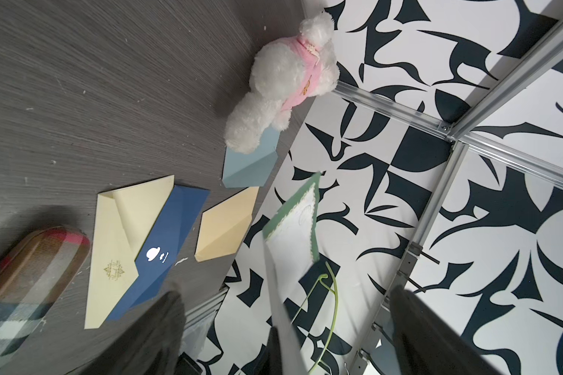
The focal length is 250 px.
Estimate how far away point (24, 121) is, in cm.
21.1
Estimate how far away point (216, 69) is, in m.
0.377
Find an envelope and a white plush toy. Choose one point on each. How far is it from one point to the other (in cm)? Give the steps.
Envelope: pixel (129, 207), depth ≈ 34.3 cm
White plush toy: pixel (295, 72), depth ≈ 32.1 cm
Difference across the image ≈ 28.2 cm
Depth difference = 34.3 - 32.1 = 2.2 cm
Distance = √(difference across the image² + depth difference²) = √(28.2² + 2.2²) = 28.3 cm
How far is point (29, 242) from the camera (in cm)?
23.8
